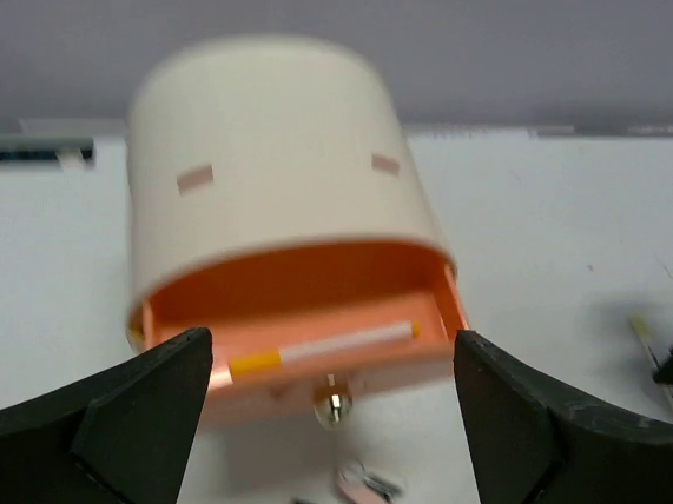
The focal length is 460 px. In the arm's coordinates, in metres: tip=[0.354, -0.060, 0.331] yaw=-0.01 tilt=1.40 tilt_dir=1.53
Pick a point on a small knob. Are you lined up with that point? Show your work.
Small knob: pixel (330, 408)
Going straight down, the gripper lands at: (282, 471)
Error right in the picture: about 0.015 m
Error up in the picture: about 0.006 m
Picture right, in the arm's axes = (cos(yaw), sin(yaw)) = (cos(-0.01), sin(-0.01)) = (1.000, -0.010)
Picture up, in the arm's axes = (-sin(yaw), cos(yaw)) = (0.010, 1.000)
Move = error right * picture right + error up * picture up = 0.015 * (1.000, -0.010) + 0.006 * (0.010, 1.000) = (0.015, 0.006) m
Target = tip + move = (0.354, -0.060) + (0.015, 0.006) = (0.369, -0.054) m
Distance to move = sqrt(0.015^2 + 0.006^2) = 0.016 m
Lined up (within 0.02 m)? 0.016 < 0.02, so yes
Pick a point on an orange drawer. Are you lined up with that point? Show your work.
Orange drawer: pixel (297, 294)
Going straight down, the gripper lands at: (282, 471)
Error right in the picture: about -0.005 m (measured parallel to the ground, though from here the point appears right of the landing spot)
Error up in the picture: about 0.088 m
Picture right, in the arm's axes = (cos(yaw), sin(yaw)) = (cos(-0.01), sin(-0.01)) = (1.000, -0.010)
Picture up, in the arm's axes = (-sin(yaw), cos(yaw)) = (0.010, 1.000)
Move = error right * picture right + error up * picture up = -0.005 * (1.000, -0.010) + 0.088 * (0.010, 1.000) = (-0.004, 0.088) m
Target = tip + move = (0.354, -0.060) + (-0.004, 0.088) = (0.350, 0.028) m
Distance to move = sqrt((-0.004)^2 + 0.088^2) = 0.088 m
Lined up (within 0.02 m)? 0.088 >= 0.02, so no
